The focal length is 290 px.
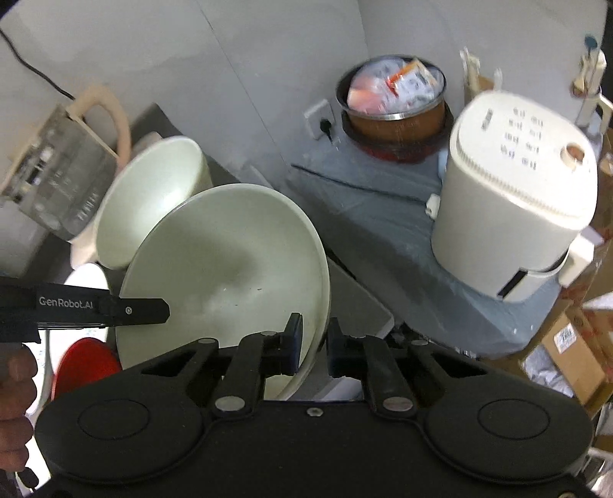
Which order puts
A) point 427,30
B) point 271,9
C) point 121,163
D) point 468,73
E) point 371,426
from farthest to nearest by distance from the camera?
point 427,30
point 271,9
point 468,73
point 121,163
point 371,426

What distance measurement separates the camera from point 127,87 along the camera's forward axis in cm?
34.0

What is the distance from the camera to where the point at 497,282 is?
0.336 meters

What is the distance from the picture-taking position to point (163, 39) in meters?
0.325

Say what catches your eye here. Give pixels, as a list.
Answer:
- red bowl [86,366]

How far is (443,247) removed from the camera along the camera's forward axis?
0.391m

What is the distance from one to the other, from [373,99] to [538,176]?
14.19 inches

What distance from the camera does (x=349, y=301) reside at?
212 millimetres

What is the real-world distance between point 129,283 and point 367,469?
0.580 feet

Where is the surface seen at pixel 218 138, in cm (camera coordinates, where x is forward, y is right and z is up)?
(53.8, -19.9, 23.9)

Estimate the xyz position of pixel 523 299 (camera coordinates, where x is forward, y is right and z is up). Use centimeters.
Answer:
(35.0, 32.3, -7.2)

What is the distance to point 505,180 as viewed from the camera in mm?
218

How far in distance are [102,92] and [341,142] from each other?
48.8 cm

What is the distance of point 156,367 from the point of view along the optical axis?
6.9cm

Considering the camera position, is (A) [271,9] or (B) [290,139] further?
(B) [290,139]

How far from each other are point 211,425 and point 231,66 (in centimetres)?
57.8

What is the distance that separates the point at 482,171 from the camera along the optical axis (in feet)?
0.757

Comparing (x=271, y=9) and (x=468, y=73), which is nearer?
(x=468, y=73)
